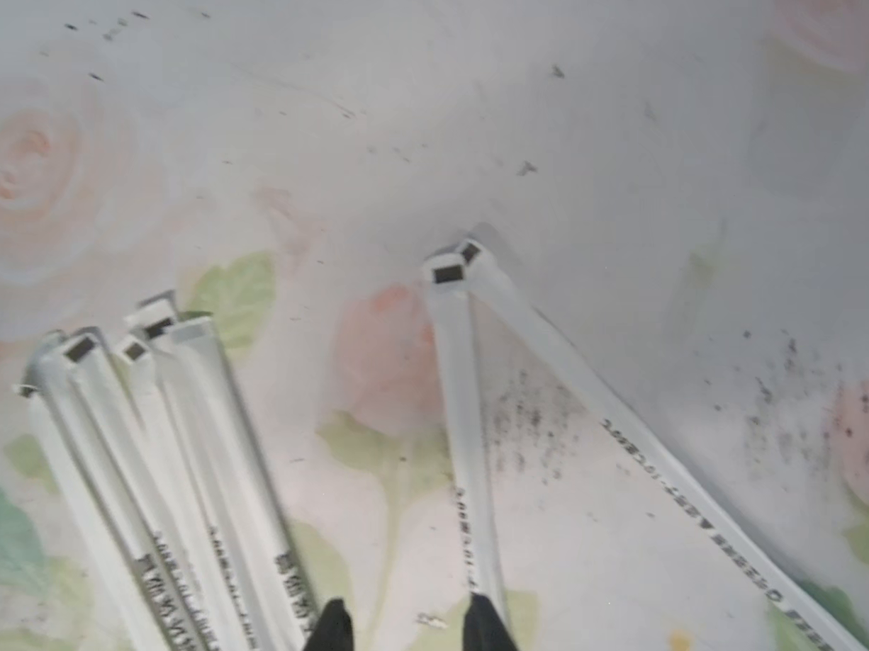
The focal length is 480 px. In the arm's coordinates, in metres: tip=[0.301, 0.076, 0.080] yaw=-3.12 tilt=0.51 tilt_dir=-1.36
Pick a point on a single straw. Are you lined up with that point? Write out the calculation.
Single straw: pixel (468, 455)
Going straight down, the gripper lands at: (417, 510)
Offset right in the image ≈ 0.017 m
Offset up in the image ≈ 0.019 m
Image right, in the arm's axes = (cos(yaw), sin(yaw)) = (cos(-3.12), sin(-3.12)) = (-1.000, -0.022)
Image up, in the arm's axes = (-sin(yaw), cos(yaw)) = (0.022, -1.000)
Move = offset right × image right + offset up × image up = 0.017 × (-1.000, -0.022) + 0.019 × (0.022, -1.000) = (-0.017, -0.019) m
New position = tip + move = (0.301, 0.076) + (-0.017, -0.019) = (0.284, 0.057) m
Length of the move = √((-0.017)² + (-0.019)²) = 0.025 m
Lined up (within 0.02 m)? 0.025 ≥ 0.02, so no
